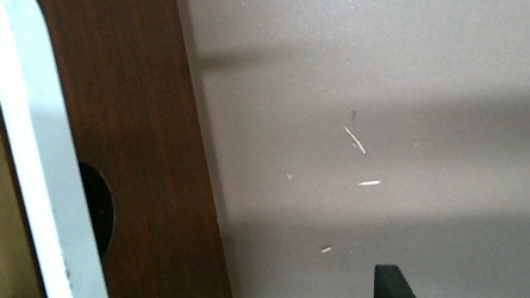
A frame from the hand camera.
How far do the fingertips need to slide left or right to match up with the handle at pixel (x=27, y=144) (millimeters)? Reply in plain English. Answer: 45 mm left or so.
Which direction along the image's vertical axis must the gripper shift to point at the handle at pixel (x=27, y=144)? Reply in plain English. Answer: Up, as the camera sees it.
